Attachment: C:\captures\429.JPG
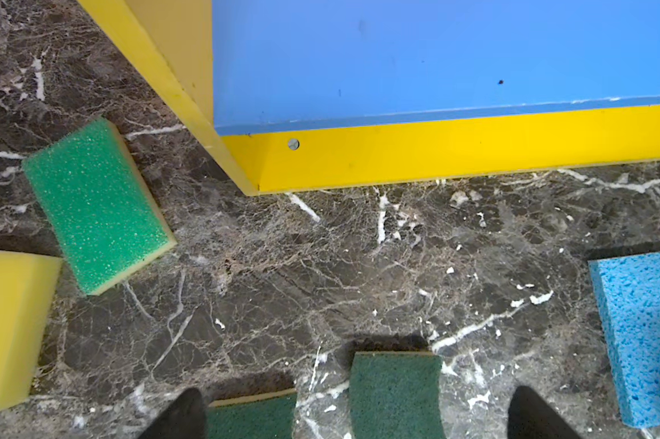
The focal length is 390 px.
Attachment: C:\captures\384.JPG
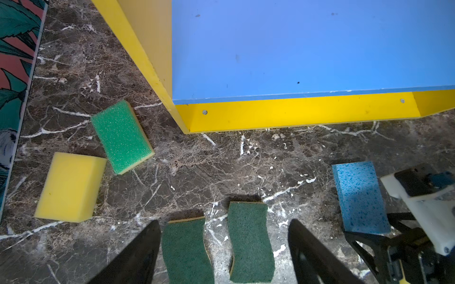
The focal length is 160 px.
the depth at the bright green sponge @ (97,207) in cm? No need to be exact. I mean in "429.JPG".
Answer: Its depth is about 30 cm.
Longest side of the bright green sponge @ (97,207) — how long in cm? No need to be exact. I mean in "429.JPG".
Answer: Approximately 12 cm.
